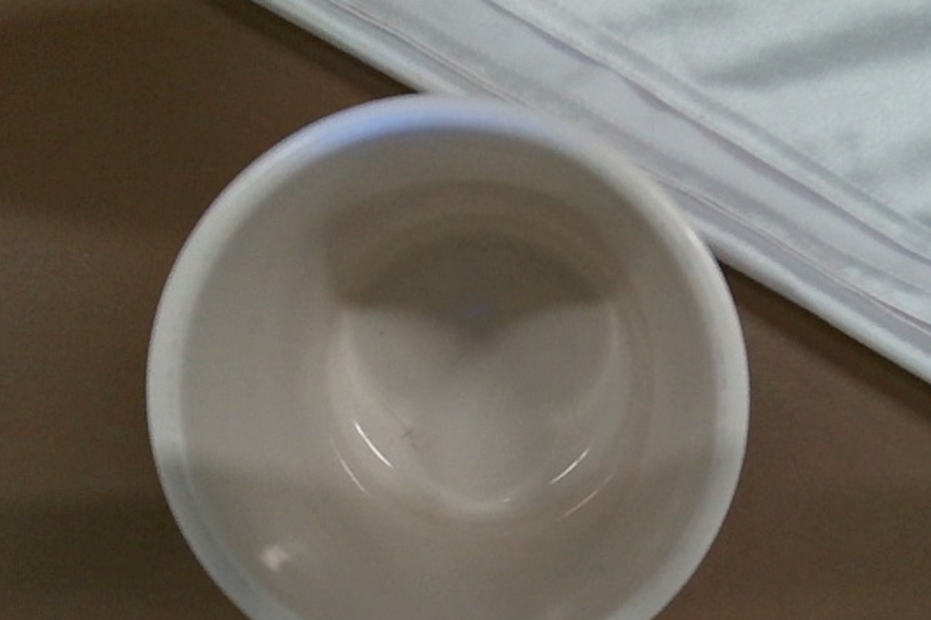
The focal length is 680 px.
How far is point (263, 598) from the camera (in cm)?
11.6
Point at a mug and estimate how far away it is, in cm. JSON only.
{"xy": [449, 396], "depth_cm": 18.4}
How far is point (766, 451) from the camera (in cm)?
21.2
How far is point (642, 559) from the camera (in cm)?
12.9
